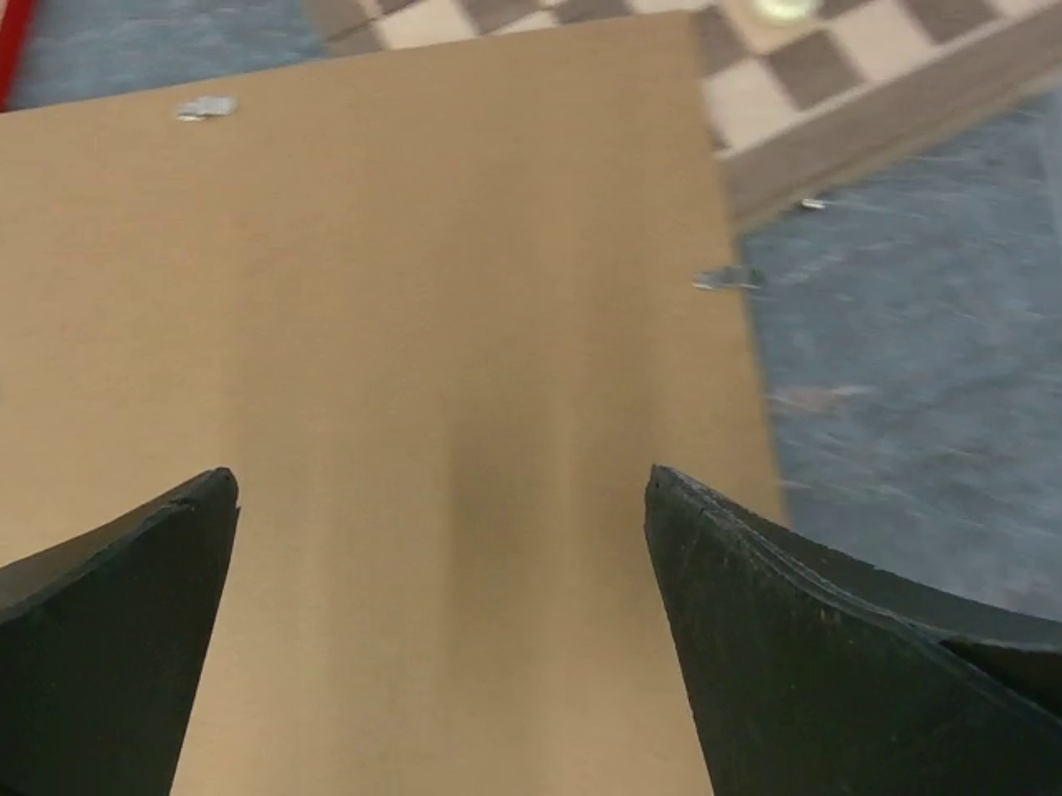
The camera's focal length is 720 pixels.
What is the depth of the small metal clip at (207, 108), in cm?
29.8
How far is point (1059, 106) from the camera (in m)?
0.291
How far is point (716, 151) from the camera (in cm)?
26.2
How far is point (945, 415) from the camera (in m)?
0.264
